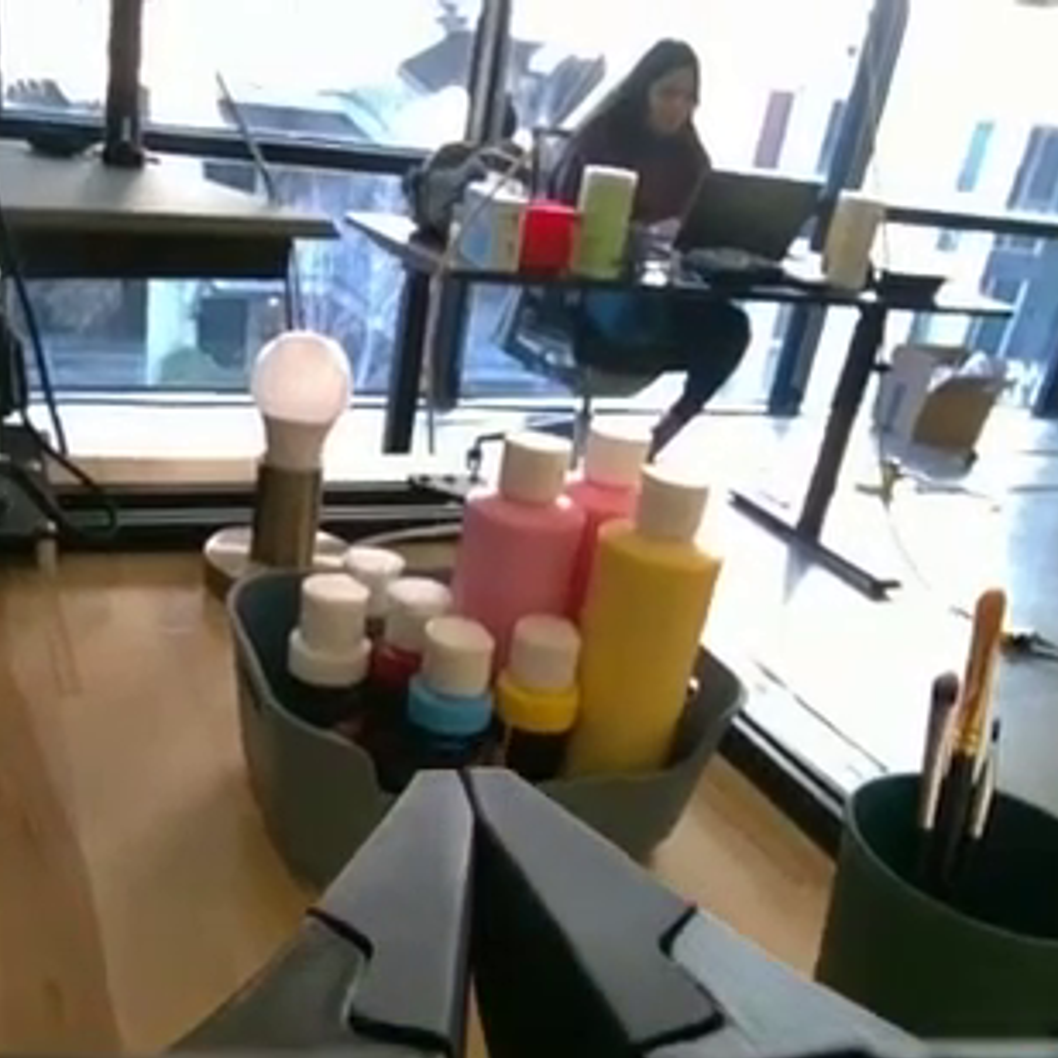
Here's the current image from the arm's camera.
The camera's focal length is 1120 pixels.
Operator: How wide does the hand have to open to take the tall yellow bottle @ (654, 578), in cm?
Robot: About 4.7 centimeters
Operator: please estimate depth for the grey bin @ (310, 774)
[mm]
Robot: About 408 millimeters
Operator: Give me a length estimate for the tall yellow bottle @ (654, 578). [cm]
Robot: About 12.4 centimeters
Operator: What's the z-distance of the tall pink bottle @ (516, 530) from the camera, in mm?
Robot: About 444 millimeters
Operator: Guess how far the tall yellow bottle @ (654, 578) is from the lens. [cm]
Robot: About 42.6 centimeters
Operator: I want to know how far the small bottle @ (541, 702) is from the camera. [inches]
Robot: About 17.3 inches
